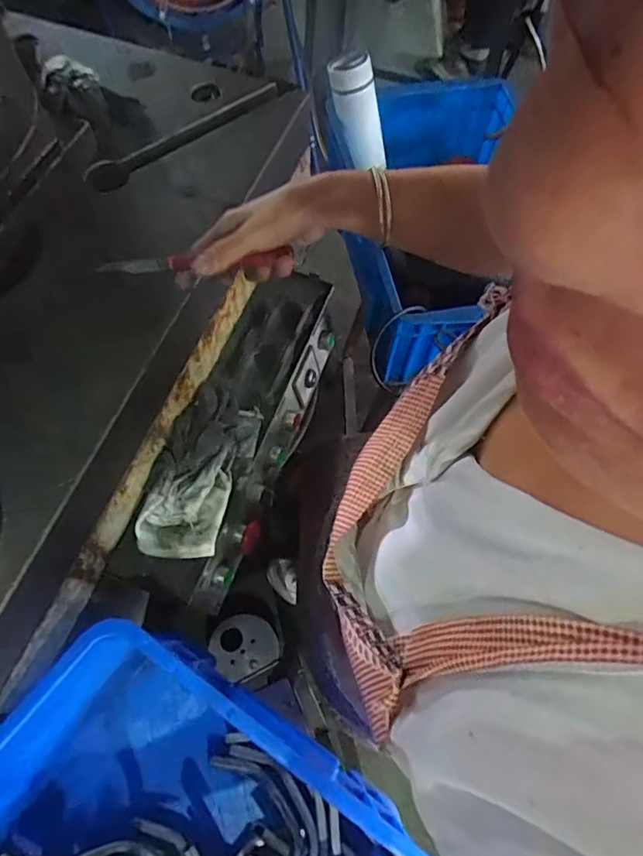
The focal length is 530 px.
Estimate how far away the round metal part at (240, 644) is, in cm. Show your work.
Opposite edges: (215, 667), (276, 634)
Real size ~ 15.2 cm
Apparent size = sqrt((276 - 215)**2 + (667 - 634)**2) = 69 px
Distance from the camera = focal length * real size / apparent size = 530 * 15.2 / 69 = 116.8 cm
